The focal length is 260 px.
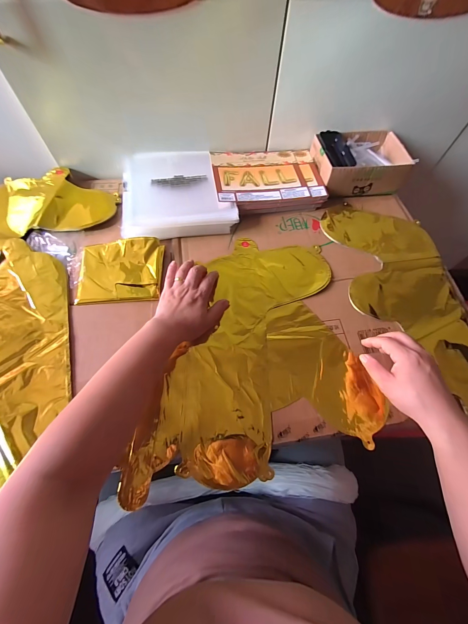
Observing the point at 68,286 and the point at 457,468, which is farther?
the point at 68,286

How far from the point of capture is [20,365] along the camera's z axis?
0.391 m

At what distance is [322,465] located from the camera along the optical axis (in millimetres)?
543

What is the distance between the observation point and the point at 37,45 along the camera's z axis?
1.380 ft

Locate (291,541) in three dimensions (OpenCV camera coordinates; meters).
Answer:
(0.086, 0.342, 0.387)

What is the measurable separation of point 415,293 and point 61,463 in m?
0.561

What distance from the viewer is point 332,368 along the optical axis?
413 mm

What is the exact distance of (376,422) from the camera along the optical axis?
1.255 ft

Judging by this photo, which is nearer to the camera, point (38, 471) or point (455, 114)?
point (38, 471)

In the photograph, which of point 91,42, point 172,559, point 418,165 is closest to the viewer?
point 172,559

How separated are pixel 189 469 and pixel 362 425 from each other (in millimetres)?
253

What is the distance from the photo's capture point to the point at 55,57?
0.447 metres

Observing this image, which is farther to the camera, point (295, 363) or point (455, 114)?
point (455, 114)

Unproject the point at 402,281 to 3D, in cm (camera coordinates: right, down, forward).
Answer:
(31.3, -5.7, 48.2)

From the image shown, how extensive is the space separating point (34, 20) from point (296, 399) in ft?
2.322

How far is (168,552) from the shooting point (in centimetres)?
38.3

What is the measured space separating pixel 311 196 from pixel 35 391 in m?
0.596

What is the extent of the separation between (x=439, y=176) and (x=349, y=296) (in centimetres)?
96.9

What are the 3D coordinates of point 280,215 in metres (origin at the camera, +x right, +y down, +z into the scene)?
(0.100, -0.208, 0.560)

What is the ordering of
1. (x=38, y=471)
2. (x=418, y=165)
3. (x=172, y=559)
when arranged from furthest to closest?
1. (x=418, y=165)
2. (x=172, y=559)
3. (x=38, y=471)

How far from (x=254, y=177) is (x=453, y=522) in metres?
0.633

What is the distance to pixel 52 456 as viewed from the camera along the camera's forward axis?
8.88 inches

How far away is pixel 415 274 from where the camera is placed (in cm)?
48.8
